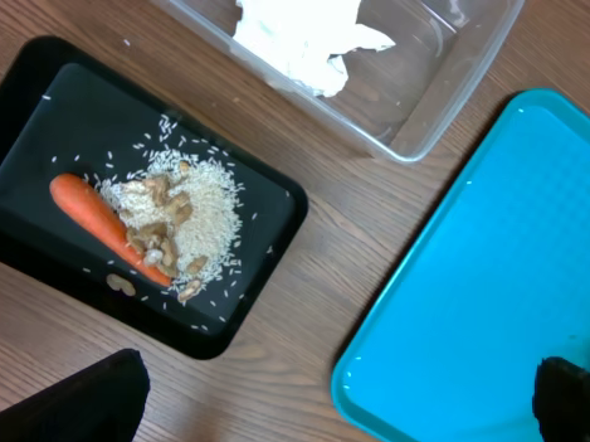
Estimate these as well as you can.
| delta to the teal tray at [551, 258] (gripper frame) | Right 24 centimeters / down 16 centimeters / forward 33 centimeters |
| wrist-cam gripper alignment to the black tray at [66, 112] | Left 25 centimeters / up 0 centimeters |
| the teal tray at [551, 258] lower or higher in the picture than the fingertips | Higher |
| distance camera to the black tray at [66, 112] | 37 centimeters |
